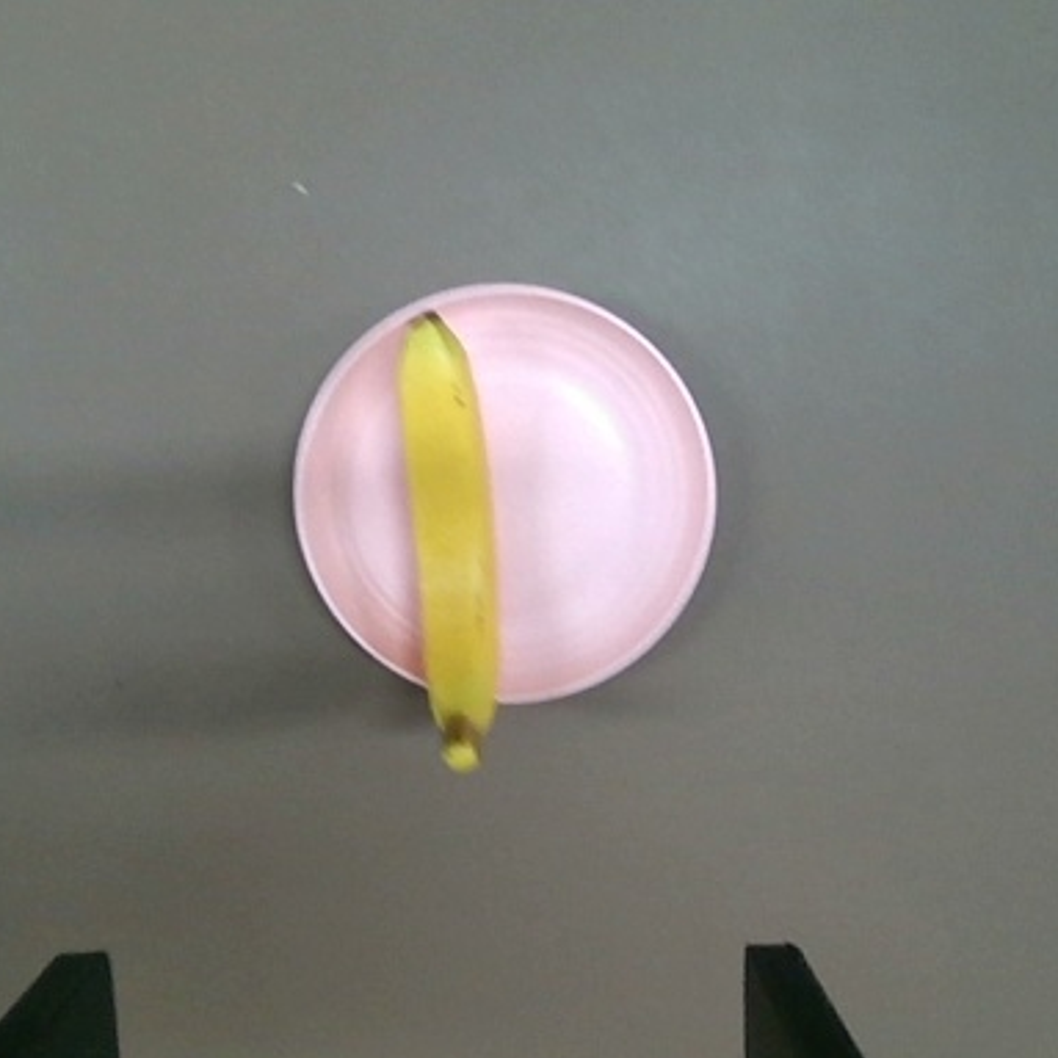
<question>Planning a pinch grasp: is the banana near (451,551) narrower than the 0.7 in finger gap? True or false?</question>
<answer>False</answer>
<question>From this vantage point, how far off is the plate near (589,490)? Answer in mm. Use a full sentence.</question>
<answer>In this image, the depth of the plate near (589,490) is roughly 511 mm.</answer>
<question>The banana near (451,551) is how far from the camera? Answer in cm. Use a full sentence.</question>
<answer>The range from the camera to the banana near (451,551) is 47.7 cm.</answer>
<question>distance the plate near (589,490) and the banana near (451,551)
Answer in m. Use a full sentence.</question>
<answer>In the real scene, the plate near (589,490) and the banana near (451,551) are separated by 0.079 m, point to point.</answer>
